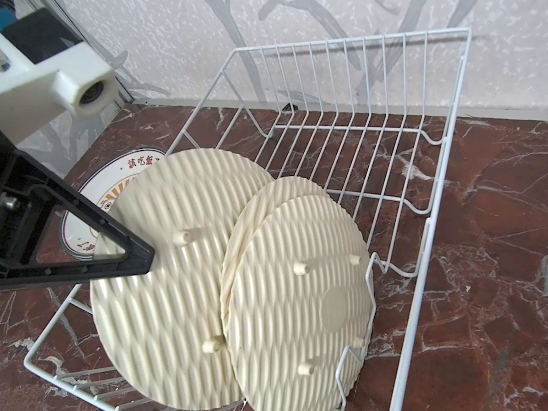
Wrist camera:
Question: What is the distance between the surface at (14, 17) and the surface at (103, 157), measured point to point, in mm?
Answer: Looks like 549 mm.

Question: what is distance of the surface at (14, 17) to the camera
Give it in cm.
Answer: Around 22.4 cm.

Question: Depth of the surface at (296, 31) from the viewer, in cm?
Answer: Roughly 53.3 cm.

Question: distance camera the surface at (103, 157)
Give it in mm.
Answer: 739 mm, roughly.

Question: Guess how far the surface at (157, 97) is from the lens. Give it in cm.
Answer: 83.4 cm, roughly.

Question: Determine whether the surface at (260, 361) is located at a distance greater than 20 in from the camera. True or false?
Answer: False.

